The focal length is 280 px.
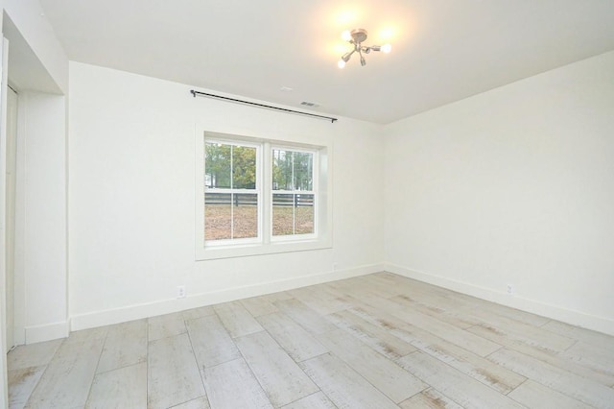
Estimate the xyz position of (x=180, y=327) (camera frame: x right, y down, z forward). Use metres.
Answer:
(-1.24, 1.21, 2.72)

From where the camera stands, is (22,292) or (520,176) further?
(520,176)

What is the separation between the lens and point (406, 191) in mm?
4527

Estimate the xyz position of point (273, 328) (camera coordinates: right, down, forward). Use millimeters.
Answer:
(-323, 1212, 2701)

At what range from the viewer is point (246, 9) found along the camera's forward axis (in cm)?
196

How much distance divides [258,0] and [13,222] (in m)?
2.67

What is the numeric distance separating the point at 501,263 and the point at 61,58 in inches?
198

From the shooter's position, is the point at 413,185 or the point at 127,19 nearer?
the point at 127,19

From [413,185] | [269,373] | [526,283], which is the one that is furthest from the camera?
[413,185]

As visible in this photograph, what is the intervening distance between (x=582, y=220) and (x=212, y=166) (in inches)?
161

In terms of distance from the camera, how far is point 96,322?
2.74 metres

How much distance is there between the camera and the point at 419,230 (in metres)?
4.32

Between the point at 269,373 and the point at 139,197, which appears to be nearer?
the point at 269,373

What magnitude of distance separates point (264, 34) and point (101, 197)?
2.23 meters

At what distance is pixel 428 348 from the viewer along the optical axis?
7.66 feet

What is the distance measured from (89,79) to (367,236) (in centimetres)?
413

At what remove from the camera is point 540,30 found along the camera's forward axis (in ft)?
7.14

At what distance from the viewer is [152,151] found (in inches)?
118

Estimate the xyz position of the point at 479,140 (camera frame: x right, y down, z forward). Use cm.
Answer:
(221, -82, 356)

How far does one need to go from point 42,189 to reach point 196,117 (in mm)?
1577

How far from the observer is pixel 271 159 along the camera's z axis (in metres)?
3.96

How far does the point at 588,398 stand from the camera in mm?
1740

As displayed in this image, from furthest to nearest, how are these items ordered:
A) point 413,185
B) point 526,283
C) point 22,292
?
1. point 413,185
2. point 526,283
3. point 22,292
